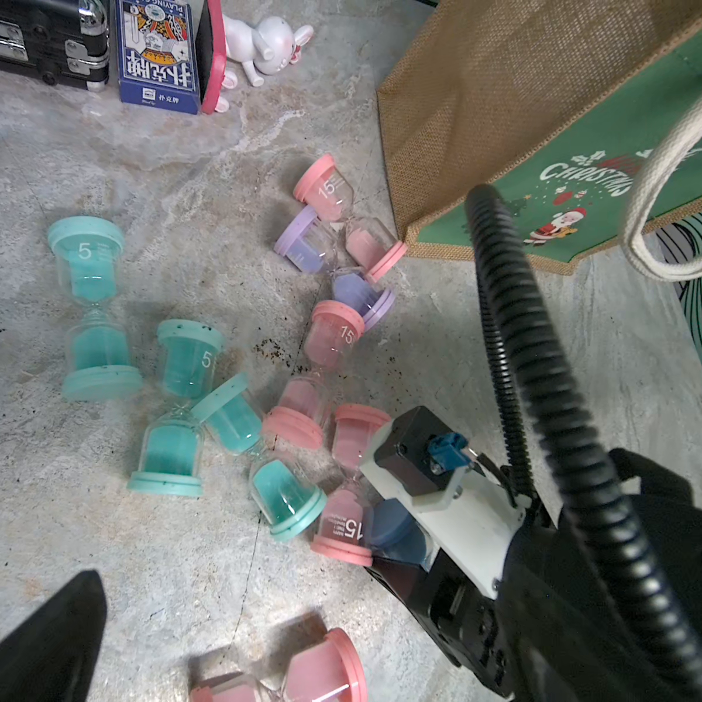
Operator: By how much should the gripper move forward to bring its tips level with the white handle @ [668, 271] in centimetres?
Robot: 21cm
Operator: Please state the horizontal and vertical adjustment that aligns the gripper's axis with the canvas bag @ [625, 113]. Report lengths in centimetres.
Robot: right by 20cm, then up by 11cm
Operator: The white handle @ [668, 271] - right of the hand or not?
Robot: yep
